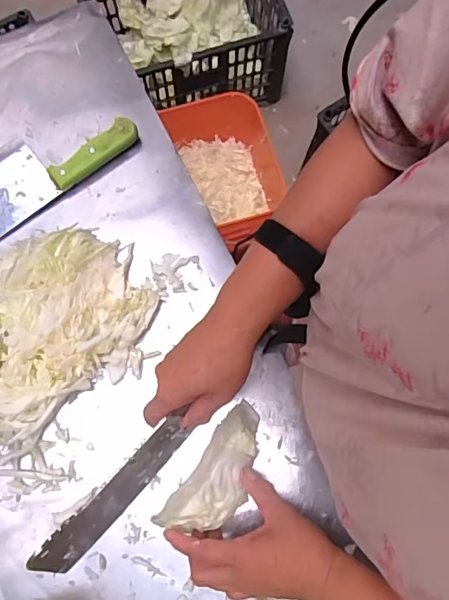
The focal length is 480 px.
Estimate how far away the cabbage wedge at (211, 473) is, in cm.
47.3
